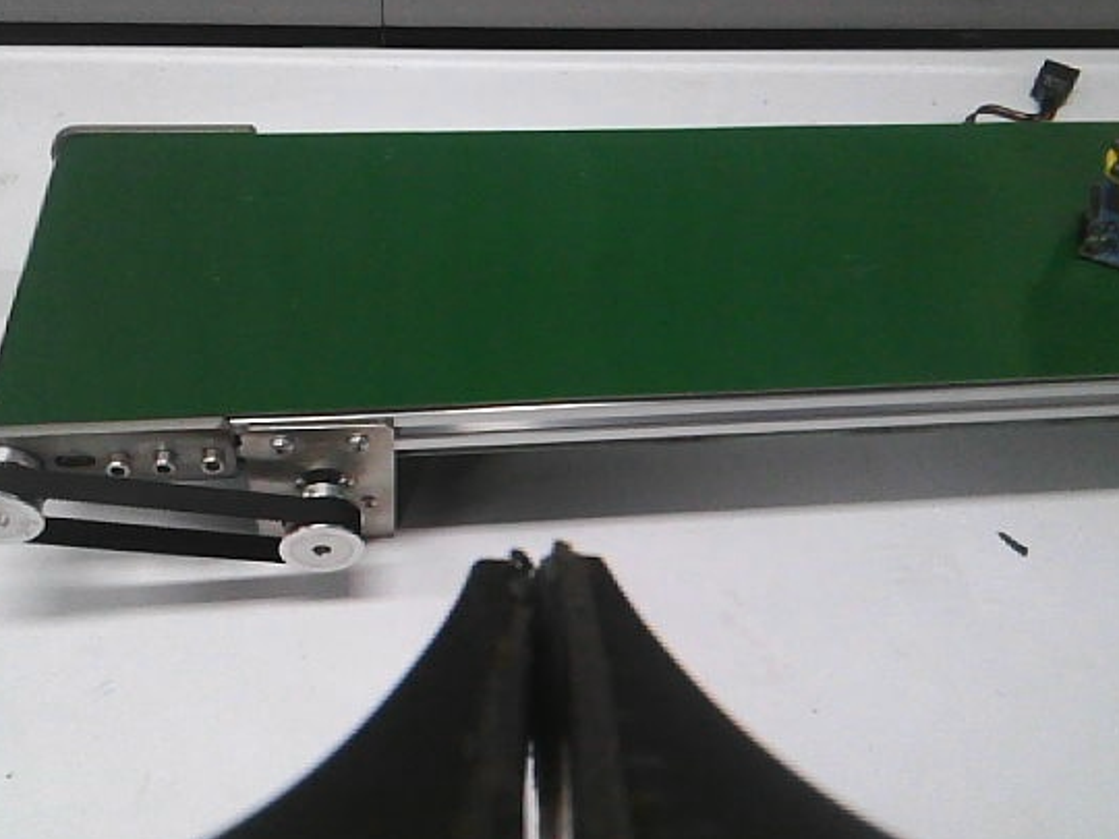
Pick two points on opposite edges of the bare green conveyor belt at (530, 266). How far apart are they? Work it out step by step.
Real size ≈ 39.5 cm
Opposite edges: (24, 280), (1074, 252)
Size in the image = √((1074 − 24)² + (280 − 252)²) = 1050 px
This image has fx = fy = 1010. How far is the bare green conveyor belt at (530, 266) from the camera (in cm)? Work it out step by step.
Distance from the camera = focal length × real size ÷ size in the image = 1010 × 39.5 ÷ 1050 = 38.0 cm
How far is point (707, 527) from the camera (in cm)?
39.6
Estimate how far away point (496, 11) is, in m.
0.59
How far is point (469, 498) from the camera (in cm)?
39.6
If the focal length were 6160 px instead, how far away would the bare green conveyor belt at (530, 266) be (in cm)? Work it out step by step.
Distance from the camera = focal length × real size ÷ size in the image = 6160 × 39.5 ÷ 1050 = 231.7 cm
